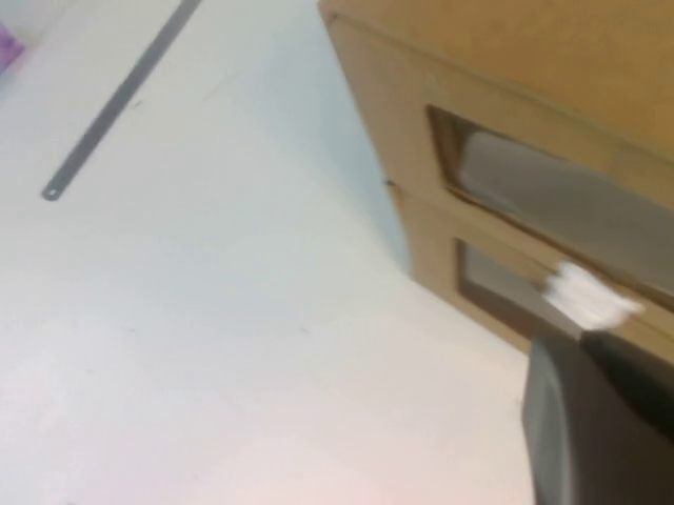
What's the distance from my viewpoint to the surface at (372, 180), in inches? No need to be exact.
23

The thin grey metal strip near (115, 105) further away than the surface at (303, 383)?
Yes

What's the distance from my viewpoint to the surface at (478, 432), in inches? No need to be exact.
18

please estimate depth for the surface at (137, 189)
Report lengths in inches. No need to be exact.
26

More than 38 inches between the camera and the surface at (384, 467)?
No

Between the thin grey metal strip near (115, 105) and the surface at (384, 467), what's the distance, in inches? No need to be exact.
20

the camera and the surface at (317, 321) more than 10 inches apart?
Yes

